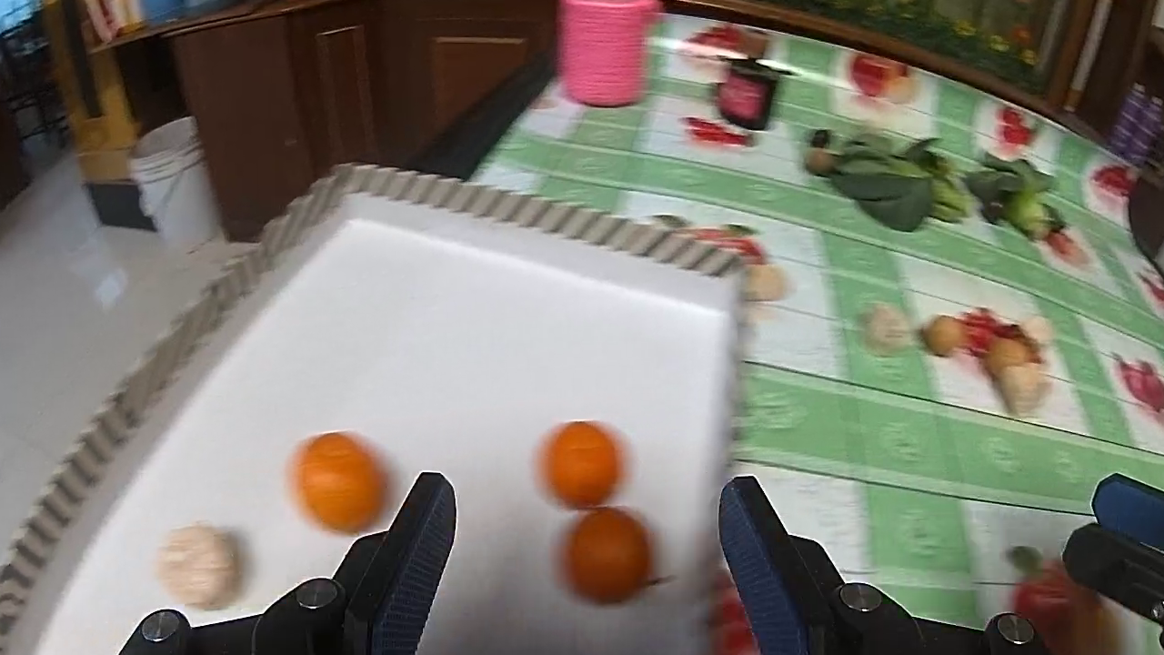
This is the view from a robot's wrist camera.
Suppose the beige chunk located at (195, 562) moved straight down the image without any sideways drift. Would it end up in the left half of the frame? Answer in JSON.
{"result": "yes"}
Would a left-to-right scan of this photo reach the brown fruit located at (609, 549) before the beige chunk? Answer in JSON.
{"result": "no"}
